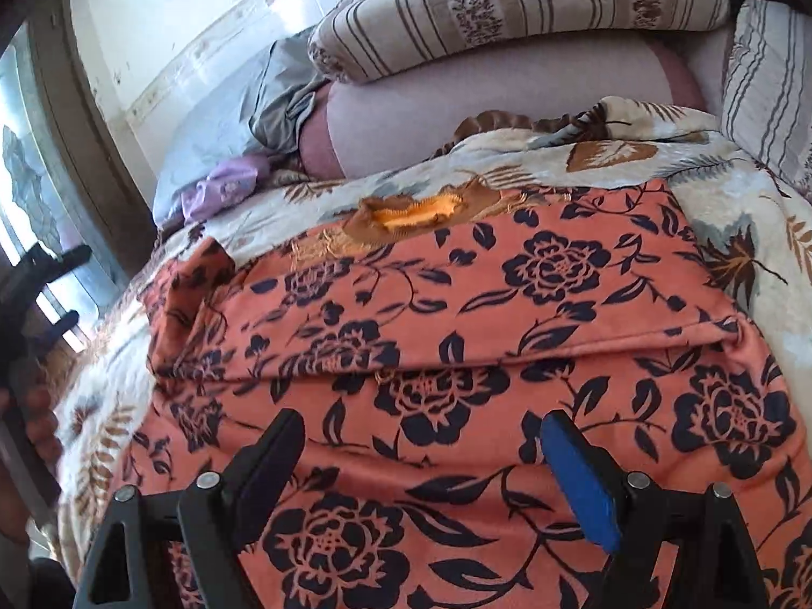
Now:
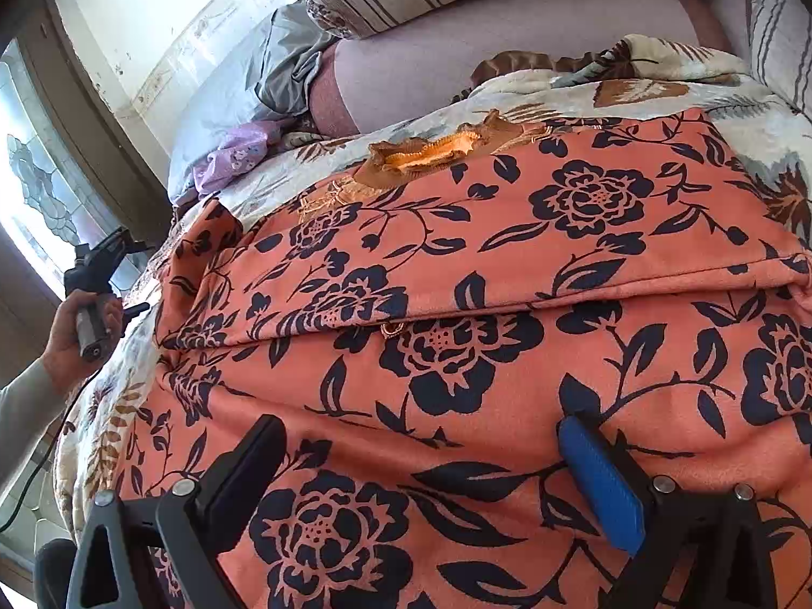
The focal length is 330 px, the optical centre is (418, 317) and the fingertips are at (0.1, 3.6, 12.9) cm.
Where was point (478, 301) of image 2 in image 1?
[458, 357]
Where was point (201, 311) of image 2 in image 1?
[197, 344]
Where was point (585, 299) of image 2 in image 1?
[544, 357]
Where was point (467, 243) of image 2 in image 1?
[448, 305]
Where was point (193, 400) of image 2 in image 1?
[199, 429]
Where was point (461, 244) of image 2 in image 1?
[443, 305]
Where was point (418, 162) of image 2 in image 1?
[405, 221]
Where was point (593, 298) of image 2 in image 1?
[550, 356]
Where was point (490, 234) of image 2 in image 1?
[468, 298]
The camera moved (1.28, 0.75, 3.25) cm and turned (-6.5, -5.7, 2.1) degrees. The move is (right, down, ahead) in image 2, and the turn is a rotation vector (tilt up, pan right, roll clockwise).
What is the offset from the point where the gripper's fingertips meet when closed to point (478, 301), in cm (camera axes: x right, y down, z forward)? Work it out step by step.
In image 1: (458, 357)
Lens distortion: small
With the camera's turn undone = (458, 357) rotated by (6.5, 5.7, -2.1) degrees = (492, 318)
Disparity in y = 318 − 301 = 17 px
Pixels from centre = 318 − 317 = 1 px
Depth = (focal length × move down − pixels from centre × move ahead) / disparity = (330 × 0.75 − 1 × 3.25) / 17 = (247.5 − 3.25) / 17 = 244.25 / 17 = 14.4 cm
Right of the camera = (x − centre x) × depth / focal length = (478 − 418) × 14.4 / 330 = 2.6 cm
Down from the camera = (y − centre y) × depth / focal length = (301 − 317) × 14.4 / 330 = -0.7 cm
Offset = (right, down, depth) − fingertips = (2.6, -0.7, 14.4) − (0.1, 3.6, 12.9) = (2.5, -4.3, 1.5) cm
Between the fingers? no
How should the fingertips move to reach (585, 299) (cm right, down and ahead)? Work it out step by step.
In image 1: (544, 357)
Lens distortion: too large to triangulate
Depth by eye ≈ 12.0 cm
Right of the camera ≈ 6.7 cm
Down from the camera ≈ -0.7 cm
Offset = (right, down, depth) − fingertips = (6.7, -0.7, 12.0) − (0.1, 3.6, 12.9) = (6.6, -4.3, -0.9) cm
Between the fingers? no
